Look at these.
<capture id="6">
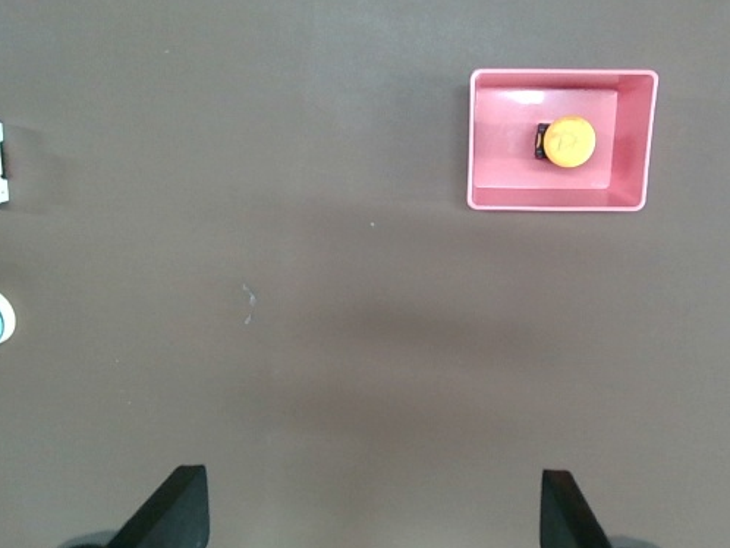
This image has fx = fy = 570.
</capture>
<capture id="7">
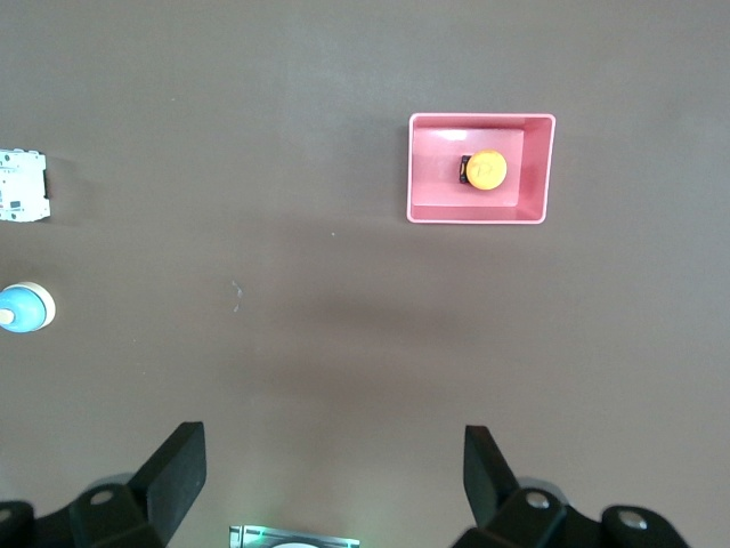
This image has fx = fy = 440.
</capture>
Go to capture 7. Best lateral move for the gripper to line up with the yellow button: right.
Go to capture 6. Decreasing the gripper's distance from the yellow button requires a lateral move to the right.
